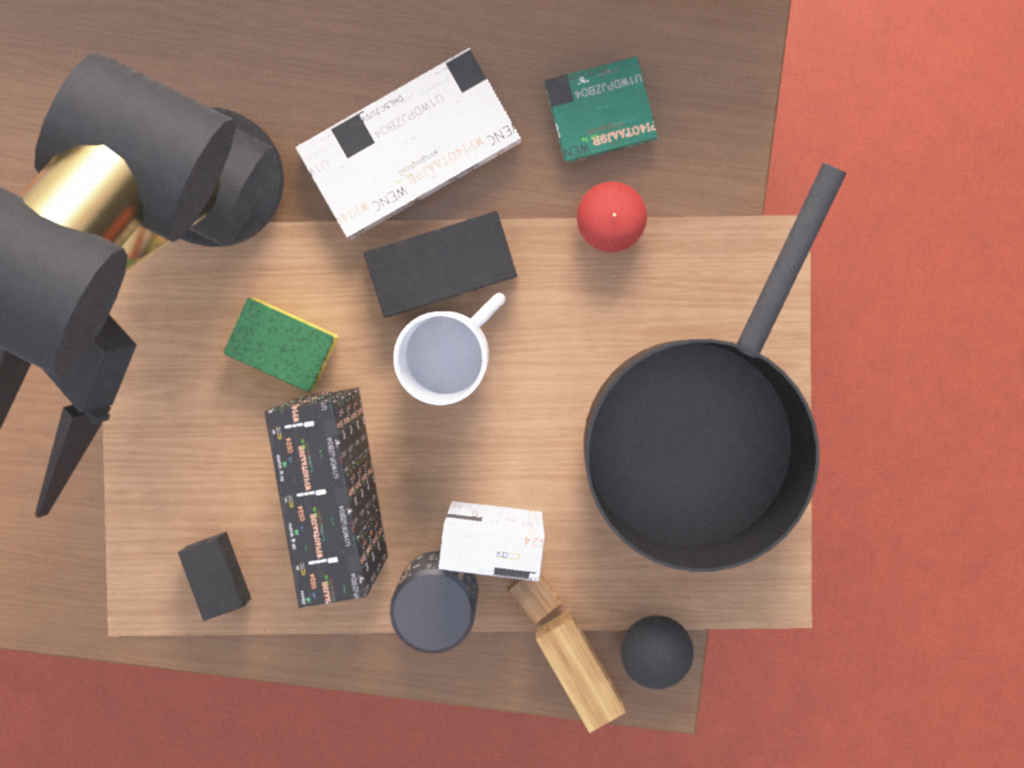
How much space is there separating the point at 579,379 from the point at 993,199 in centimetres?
85.2

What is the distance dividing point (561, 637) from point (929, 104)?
3.258ft

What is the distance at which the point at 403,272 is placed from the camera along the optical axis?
1.43 meters

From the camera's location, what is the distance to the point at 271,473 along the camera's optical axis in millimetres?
1485

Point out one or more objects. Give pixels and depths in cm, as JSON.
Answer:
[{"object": "block", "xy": [214, 576], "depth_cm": 144.5}]

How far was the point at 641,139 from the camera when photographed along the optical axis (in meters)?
1.44

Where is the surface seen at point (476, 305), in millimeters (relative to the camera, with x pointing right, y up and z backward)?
(-33, 72, -1477)

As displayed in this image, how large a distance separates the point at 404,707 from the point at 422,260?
86.9 cm

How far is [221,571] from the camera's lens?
1445mm

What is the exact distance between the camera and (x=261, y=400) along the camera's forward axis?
4.863 ft

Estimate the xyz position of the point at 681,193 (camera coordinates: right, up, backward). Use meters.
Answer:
(0.156, 0.175, -1.474)

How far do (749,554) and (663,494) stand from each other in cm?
12.4

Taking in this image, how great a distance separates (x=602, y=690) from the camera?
4.743 ft

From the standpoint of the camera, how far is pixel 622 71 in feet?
4.73

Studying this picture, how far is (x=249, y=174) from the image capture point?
1332mm

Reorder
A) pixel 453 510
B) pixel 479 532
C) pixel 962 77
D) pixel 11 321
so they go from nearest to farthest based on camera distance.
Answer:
1. pixel 11 321
2. pixel 479 532
3. pixel 453 510
4. pixel 962 77

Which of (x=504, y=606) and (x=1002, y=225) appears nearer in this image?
(x=504, y=606)

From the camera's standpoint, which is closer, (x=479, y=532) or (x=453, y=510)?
(x=479, y=532)
